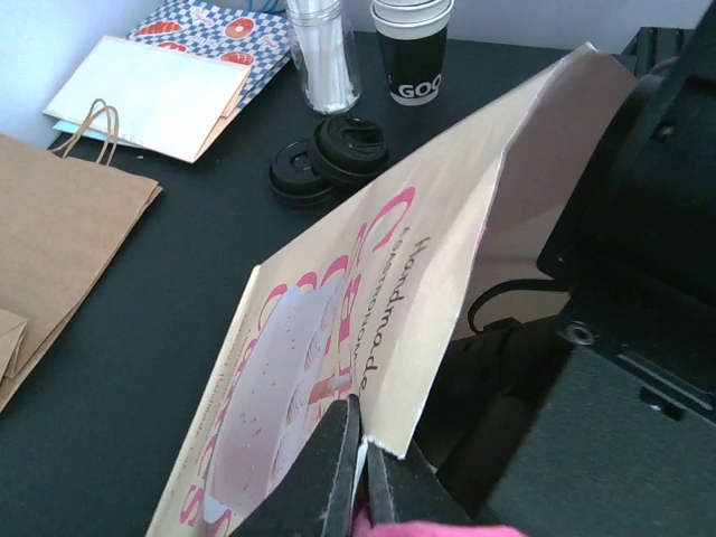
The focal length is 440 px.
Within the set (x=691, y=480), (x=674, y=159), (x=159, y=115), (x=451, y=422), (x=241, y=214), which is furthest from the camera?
(x=159, y=115)

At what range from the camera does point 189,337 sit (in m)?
0.41

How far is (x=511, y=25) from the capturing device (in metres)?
0.61

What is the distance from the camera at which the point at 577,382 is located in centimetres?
8.7

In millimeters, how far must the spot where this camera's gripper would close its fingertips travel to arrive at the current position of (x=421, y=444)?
104

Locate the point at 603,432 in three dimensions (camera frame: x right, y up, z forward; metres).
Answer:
(0.044, -0.029, 0.078)

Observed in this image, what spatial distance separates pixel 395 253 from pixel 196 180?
468mm

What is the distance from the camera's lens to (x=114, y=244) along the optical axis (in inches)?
18.67

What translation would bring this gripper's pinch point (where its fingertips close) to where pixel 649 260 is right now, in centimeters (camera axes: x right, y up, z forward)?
(7.1, 3.6, 1.2)

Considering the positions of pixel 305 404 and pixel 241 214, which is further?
pixel 241 214

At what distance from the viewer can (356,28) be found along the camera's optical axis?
65.2cm

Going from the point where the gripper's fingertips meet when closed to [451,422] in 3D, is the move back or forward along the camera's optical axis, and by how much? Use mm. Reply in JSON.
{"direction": "forward", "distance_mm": 76}

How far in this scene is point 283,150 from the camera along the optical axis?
483mm

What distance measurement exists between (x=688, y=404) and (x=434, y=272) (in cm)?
5.6

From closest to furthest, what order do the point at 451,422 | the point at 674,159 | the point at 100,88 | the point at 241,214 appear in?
the point at 674,159 < the point at 451,422 < the point at 241,214 < the point at 100,88

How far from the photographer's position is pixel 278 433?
0.509 feet

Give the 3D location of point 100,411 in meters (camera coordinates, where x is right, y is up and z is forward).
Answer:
(-0.231, -0.124, 0.386)

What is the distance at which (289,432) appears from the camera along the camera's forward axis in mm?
146

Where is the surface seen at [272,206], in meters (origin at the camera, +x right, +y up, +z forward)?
(-0.096, 0.071, 0.485)

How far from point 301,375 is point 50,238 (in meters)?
0.46

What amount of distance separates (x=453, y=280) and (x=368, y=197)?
8.6 cm

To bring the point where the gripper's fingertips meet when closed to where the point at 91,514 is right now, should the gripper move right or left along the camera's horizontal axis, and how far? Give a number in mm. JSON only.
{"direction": "left", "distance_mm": 212}

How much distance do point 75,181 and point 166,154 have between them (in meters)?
0.11

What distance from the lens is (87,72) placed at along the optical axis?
61.0 cm

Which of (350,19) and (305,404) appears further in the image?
(350,19)

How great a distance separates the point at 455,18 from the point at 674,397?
67.5cm

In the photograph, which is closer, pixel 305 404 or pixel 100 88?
pixel 305 404
